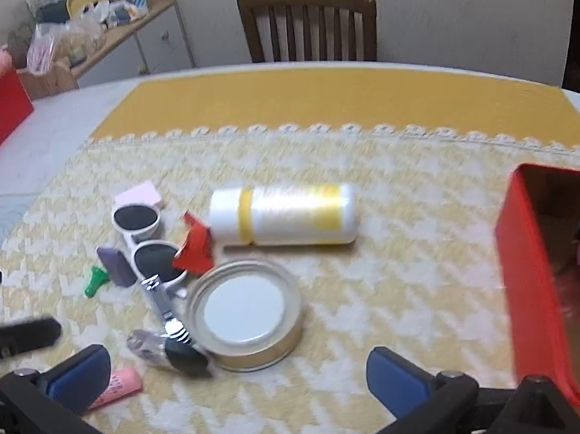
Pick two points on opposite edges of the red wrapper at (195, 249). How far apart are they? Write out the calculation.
Real span ≈ 4.2 cm
Edges: (190, 274), (202, 221)
Span in pixels = √((202 − 190)² + (274 − 221)²) = 54 px
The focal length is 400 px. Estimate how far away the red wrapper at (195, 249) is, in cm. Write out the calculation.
Distance = focal length × real span ÷ span in pixels = 400 × 4.2 ÷ 54 = 31.1 cm
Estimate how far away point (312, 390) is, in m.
0.230
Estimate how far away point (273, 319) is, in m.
0.246
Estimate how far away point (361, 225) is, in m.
0.308
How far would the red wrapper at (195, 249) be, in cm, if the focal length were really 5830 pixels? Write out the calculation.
Distance = focal length × real span ÷ span in pixels = 5830 × 4.2 ÷ 54 = 453.4 cm
